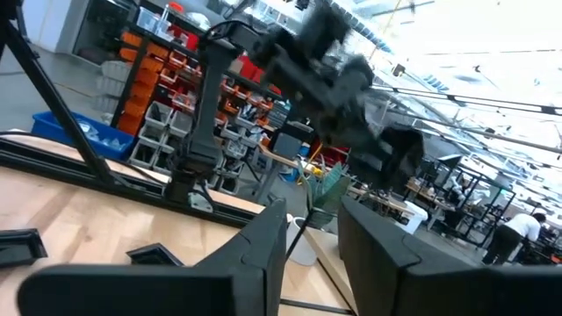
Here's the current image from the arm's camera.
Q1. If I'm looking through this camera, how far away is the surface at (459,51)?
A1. 4.047 meters.

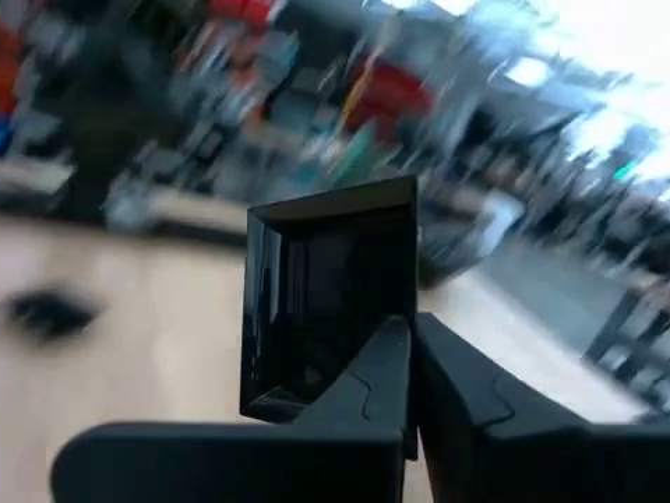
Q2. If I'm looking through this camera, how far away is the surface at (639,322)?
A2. 2.635 meters.

